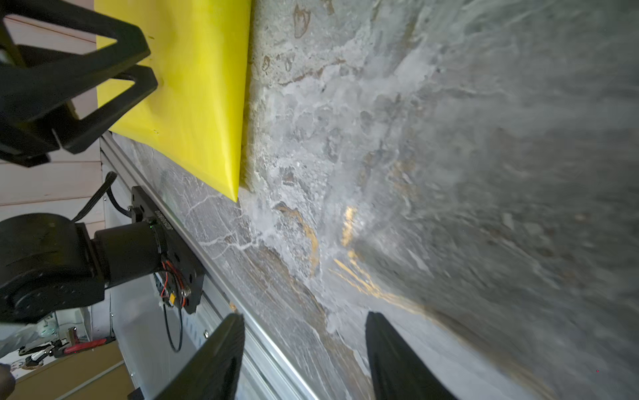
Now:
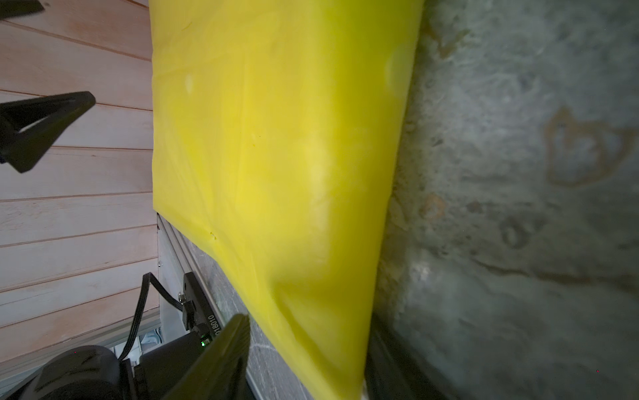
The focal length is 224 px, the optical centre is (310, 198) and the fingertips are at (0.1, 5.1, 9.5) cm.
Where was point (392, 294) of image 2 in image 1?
[254, 119]
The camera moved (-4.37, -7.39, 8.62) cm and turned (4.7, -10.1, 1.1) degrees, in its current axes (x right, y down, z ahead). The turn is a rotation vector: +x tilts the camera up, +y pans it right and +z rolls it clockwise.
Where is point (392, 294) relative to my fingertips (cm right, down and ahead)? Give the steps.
In image 1: (254, 119)
Lens distortion: small, but non-square pixels can throw off triangulation
Estimated depth: about 8.6 cm
Right of the camera: about 3.2 cm
Down from the camera: about 3.4 cm
Offset = (right, down, depth) - fingertips = (3.2, 3.4, 8.6) - (0.1, 5.1, 9.5) = (3.1, -1.7, -0.9) cm
Would the fingertips close on that exact spot? no
